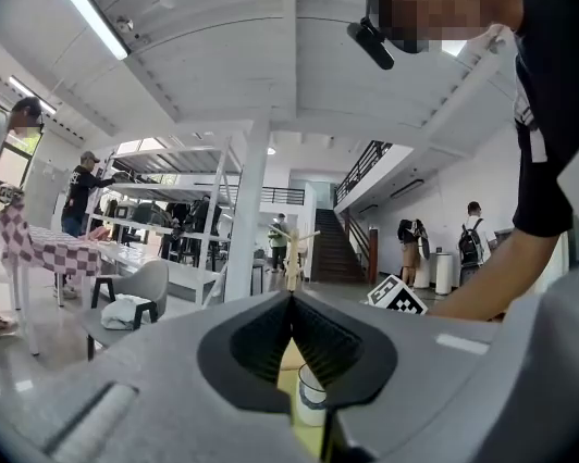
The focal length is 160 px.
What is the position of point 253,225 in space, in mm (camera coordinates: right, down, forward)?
(-409, -64, 1815)

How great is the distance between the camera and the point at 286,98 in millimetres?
1863

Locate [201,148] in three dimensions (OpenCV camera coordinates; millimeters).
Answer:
(-933, -860, 1475)

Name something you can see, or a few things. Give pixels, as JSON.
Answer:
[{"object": "cup", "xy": [311, 393]}]

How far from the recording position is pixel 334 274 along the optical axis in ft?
14.16

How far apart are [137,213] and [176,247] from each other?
129.6 centimetres

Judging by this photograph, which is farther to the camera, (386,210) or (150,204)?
(386,210)

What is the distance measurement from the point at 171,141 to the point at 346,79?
7789mm

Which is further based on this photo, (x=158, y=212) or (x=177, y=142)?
(x=177, y=142)

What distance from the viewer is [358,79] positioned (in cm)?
141.0

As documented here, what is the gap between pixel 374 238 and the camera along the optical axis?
3894 millimetres

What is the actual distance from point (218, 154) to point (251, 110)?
111.4 cm

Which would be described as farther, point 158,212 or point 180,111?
point 180,111

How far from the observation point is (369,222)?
5709 mm

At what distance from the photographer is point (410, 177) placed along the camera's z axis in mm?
3645

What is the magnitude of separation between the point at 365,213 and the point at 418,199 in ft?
6.91

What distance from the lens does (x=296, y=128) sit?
7.059 ft

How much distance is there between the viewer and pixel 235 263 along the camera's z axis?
5.708 ft
